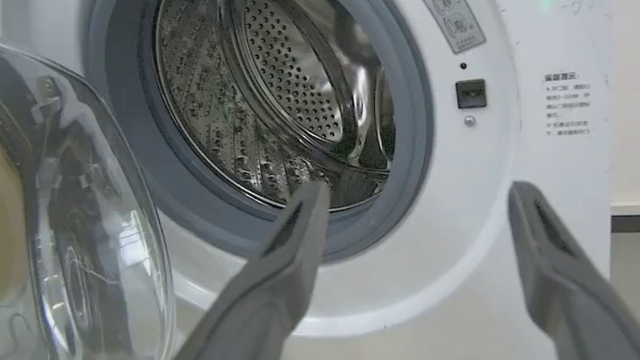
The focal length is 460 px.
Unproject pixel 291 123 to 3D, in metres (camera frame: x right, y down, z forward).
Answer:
(-0.048, -0.099, 0.820)

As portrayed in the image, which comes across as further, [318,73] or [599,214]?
[318,73]

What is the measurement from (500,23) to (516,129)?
80mm

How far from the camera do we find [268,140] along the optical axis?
2.595 feet

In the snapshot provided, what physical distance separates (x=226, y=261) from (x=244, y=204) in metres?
0.068

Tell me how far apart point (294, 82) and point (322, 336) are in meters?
0.442

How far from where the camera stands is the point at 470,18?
30.4cm

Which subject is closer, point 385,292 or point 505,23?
point 505,23

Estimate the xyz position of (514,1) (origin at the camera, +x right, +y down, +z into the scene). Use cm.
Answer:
(12.3, -11.5, 27.1)

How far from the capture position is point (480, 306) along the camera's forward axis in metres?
0.399

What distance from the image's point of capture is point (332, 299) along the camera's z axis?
1.609ft

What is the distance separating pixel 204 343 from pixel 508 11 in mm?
279

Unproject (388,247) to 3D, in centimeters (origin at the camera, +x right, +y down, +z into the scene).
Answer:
(6.5, 6.5, 43.1)

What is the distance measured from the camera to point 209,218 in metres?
0.518

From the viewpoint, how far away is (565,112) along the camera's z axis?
287mm

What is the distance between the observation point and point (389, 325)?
0.455 metres

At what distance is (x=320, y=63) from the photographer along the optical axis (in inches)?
30.28

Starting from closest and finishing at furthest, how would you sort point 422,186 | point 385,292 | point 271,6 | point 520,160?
point 520,160 → point 422,186 → point 385,292 → point 271,6

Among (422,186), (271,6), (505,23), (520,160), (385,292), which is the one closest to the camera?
(505,23)

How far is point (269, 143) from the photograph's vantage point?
79.1 cm

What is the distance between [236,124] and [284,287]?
0.692 metres

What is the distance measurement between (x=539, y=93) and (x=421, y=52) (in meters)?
0.092

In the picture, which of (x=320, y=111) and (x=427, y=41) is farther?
(x=320, y=111)
